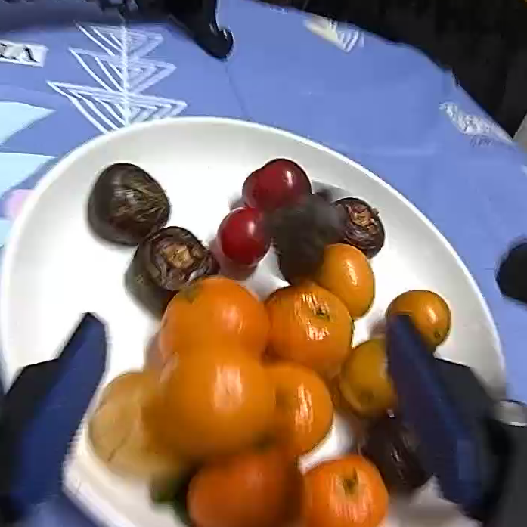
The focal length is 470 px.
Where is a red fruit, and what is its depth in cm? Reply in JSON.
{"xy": [241, 232], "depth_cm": 23.3}
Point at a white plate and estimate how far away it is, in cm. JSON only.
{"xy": [60, 273], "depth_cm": 19.2}
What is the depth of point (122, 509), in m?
0.119
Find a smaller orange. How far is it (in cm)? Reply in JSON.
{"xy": [346, 498], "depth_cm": 14.1}
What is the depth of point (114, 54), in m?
0.382
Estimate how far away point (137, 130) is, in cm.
25.1
